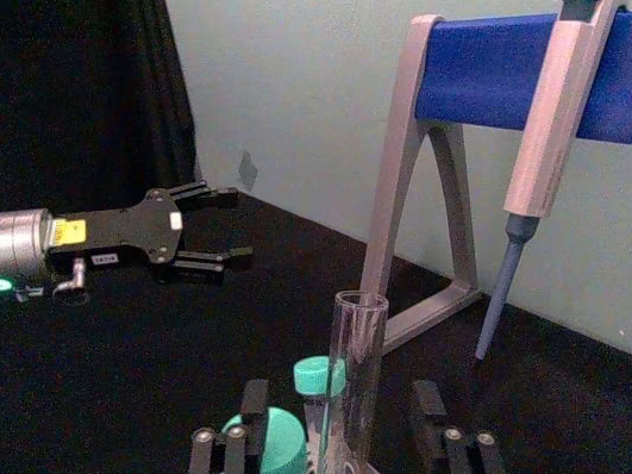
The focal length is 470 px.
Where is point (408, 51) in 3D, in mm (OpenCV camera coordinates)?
(69, -137, 348)

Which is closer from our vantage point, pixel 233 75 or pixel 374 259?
pixel 374 259

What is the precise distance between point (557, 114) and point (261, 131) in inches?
22.80

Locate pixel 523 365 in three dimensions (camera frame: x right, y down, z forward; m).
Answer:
(0.174, 0.108, 0.389)

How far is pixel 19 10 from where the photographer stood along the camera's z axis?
0.796 meters

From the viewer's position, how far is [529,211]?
259mm

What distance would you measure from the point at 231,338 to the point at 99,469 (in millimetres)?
162

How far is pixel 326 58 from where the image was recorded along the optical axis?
1.963 feet

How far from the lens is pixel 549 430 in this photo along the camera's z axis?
1.061 ft

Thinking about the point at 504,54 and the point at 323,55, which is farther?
the point at 323,55

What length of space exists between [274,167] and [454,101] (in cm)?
47.5

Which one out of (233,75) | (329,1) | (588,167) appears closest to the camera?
(588,167)

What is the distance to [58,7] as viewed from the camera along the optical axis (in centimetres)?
83.2

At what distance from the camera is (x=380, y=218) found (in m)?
0.378

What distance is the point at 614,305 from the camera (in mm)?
397

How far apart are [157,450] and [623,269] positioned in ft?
1.281

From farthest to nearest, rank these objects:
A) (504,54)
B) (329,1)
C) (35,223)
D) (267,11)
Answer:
(267,11), (329,1), (35,223), (504,54)

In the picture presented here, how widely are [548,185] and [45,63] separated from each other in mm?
886

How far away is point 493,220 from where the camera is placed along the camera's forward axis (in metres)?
0.471

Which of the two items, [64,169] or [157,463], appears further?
[64,169]

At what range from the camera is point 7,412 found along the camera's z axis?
0.368m

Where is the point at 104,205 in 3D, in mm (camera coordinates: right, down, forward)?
(-436, -65, 968)

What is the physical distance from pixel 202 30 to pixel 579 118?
721 millimetres
